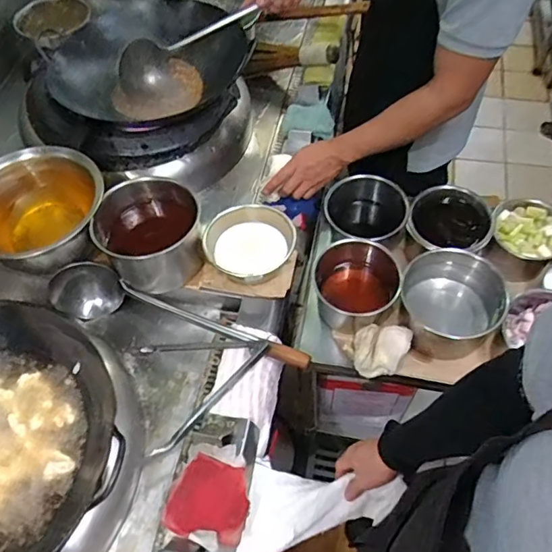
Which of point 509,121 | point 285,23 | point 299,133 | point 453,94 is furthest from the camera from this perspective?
point 509,121

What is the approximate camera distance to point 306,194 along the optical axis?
1056 mm

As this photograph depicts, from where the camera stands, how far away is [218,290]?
3.192 feet

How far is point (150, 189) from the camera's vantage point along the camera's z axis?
965 mm

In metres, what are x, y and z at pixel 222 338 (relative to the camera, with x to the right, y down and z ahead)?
(-0.094, 0.110, 0.905)

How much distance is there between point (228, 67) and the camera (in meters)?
1.167

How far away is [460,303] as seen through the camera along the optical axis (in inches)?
36.31

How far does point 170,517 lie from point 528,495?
591 mm

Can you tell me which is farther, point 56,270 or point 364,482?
point 56,270

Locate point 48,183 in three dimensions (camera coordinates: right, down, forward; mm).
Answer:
(-447, -182, 1009)

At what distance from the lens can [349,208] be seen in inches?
42.84

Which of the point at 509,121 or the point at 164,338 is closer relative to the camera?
the point at 164,338

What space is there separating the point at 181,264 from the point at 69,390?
0.286 metres

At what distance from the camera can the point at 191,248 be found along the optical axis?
96.0 cm

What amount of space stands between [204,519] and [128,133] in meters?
0.764

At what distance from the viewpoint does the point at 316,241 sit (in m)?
1.103

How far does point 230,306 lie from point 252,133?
19.10 inches

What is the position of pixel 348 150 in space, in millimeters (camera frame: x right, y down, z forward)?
(143, -246, 1011)

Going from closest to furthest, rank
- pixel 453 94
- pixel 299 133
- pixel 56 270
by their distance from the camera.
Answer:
1. pixel 453 94
2. pixel 56 270
3. pixel 299 133

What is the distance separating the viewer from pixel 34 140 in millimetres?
1166

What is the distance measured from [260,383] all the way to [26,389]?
38.0cm

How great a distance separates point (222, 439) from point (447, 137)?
73.5 cm

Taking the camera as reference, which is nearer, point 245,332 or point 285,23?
point 245,332
